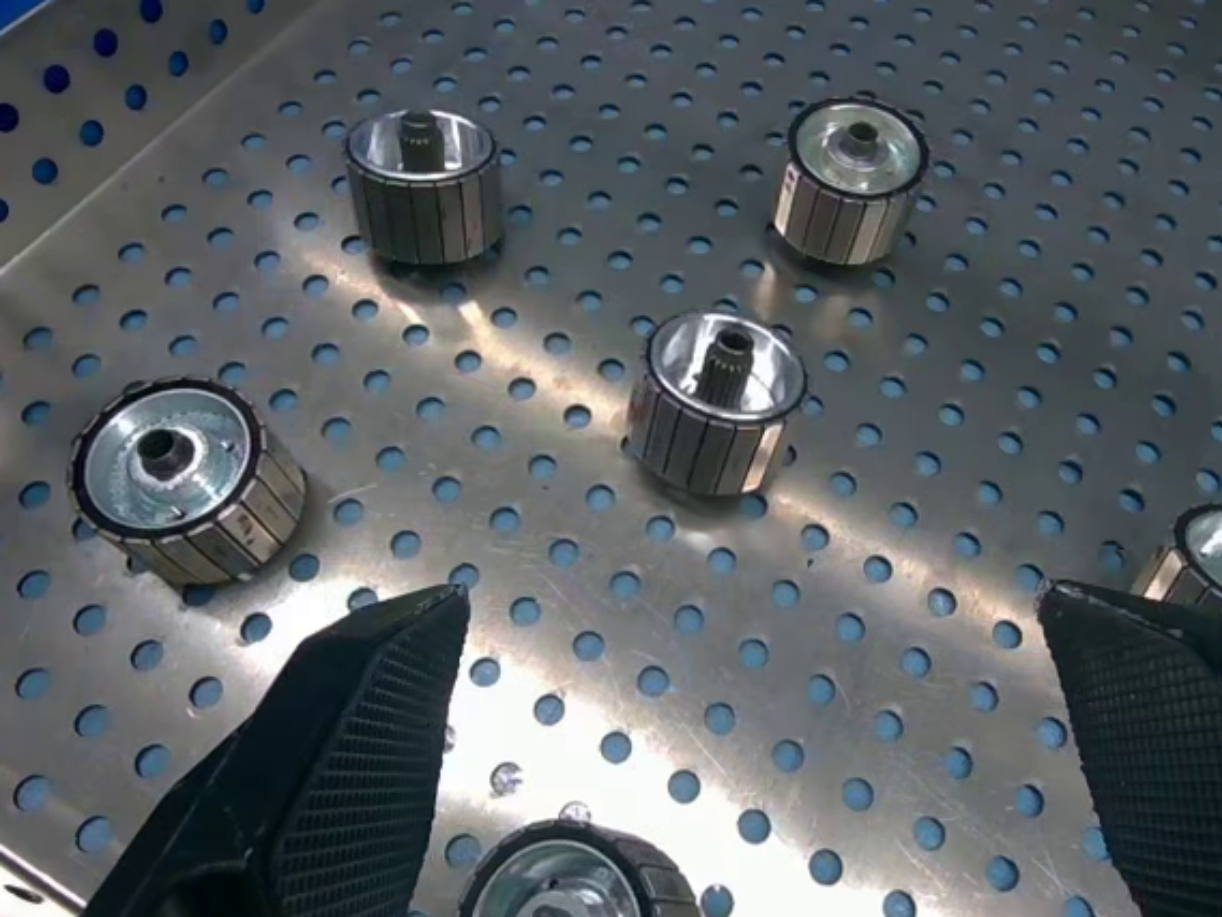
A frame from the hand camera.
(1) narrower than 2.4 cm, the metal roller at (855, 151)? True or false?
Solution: False
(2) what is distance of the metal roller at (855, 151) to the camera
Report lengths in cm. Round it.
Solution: 23
